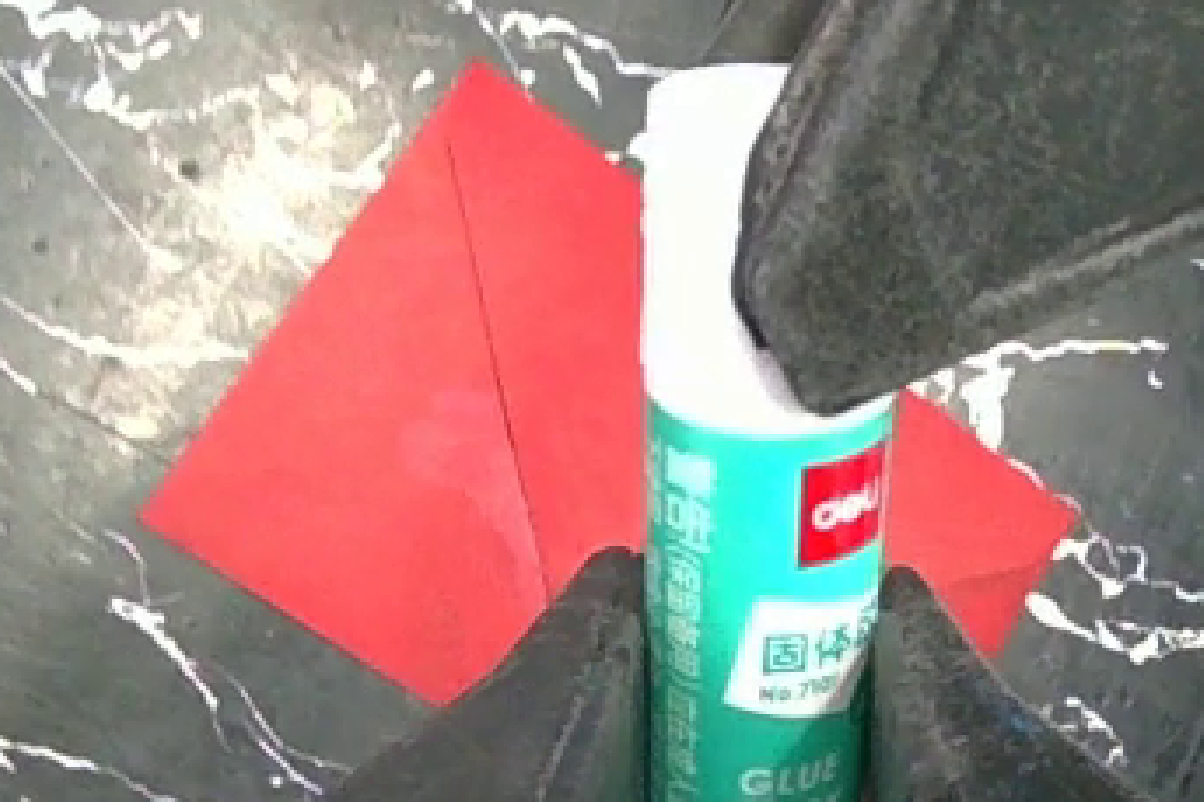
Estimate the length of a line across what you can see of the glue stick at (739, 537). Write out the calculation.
True size ≈ 1.8 cm
Edge pixels: (649, 537), (880, 537)
Size in the image = 880 - 649 = 231 px
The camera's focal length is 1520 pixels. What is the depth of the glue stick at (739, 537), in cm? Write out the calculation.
Depth = focal length · true size / size in the image = 1520 · 1.8 / 231 = 11.8 cm
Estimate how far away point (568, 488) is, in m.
0.304
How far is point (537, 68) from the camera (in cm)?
30.7
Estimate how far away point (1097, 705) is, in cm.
34.6
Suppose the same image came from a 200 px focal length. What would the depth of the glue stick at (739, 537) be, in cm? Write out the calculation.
Depth = focal length · true size / size in the image = 200 · 1.8 / 231 = 1.6 cm
